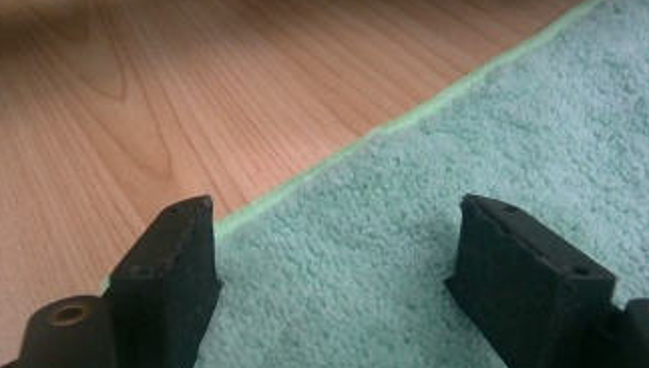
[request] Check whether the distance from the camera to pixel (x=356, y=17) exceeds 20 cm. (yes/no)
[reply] No
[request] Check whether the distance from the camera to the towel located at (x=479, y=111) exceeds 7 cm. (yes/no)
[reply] Yes
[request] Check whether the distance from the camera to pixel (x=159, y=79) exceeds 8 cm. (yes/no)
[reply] Yes
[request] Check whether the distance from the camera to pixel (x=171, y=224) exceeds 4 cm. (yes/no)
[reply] Yes
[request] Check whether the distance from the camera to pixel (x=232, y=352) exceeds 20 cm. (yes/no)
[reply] No
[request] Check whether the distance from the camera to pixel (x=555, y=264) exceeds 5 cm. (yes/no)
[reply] Yes
